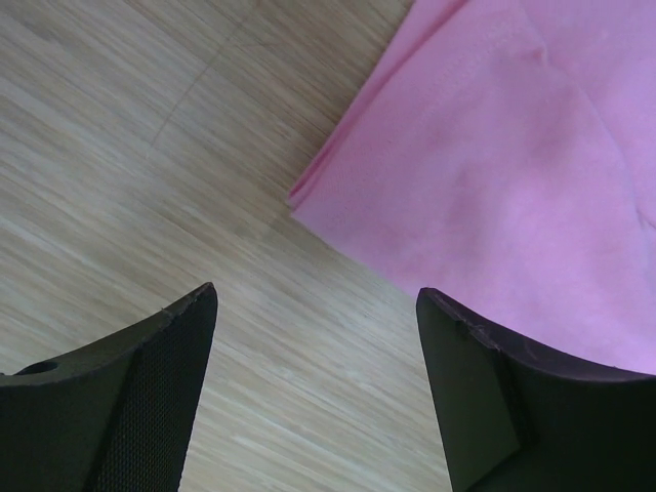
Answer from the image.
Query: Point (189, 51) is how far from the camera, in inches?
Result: ~5.9 in
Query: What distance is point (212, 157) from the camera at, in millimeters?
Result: ~163 mm
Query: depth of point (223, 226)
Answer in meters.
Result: ~0.174 m
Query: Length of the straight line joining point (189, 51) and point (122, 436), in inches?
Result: ~5.2 in
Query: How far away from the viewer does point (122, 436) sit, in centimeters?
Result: ~7.8 cm
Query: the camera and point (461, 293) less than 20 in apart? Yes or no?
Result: yes
